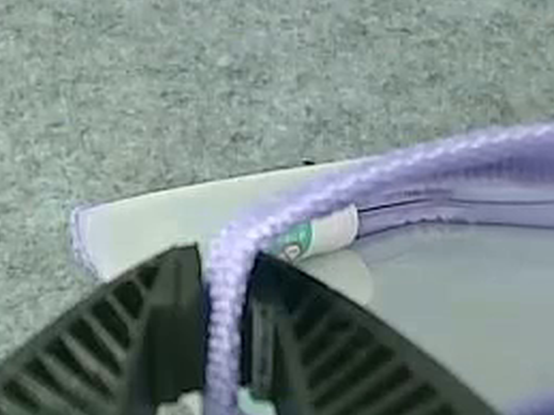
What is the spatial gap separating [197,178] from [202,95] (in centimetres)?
2.9

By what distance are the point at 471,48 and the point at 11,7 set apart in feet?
0.52

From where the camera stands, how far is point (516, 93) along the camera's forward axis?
0.33 meters

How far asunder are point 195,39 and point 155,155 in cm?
4.4

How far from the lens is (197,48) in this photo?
12.63 inches

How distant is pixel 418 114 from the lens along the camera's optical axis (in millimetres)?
320

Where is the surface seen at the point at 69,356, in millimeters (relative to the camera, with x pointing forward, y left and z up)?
(112, 24, -17)

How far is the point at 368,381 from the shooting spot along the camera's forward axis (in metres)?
0.10

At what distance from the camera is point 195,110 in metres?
0.31

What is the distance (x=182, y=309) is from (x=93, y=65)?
8.14 inches

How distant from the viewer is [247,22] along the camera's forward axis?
326 millimetres

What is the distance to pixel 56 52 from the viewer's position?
0.32 meters

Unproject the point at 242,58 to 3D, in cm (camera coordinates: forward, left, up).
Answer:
(32.1, 1.2, 5.0)

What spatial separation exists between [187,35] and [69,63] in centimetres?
4.0

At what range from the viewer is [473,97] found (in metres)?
0.32

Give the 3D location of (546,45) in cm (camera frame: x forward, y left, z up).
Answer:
(33.3, -9.4, 5.6)

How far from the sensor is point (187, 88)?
1.035ft
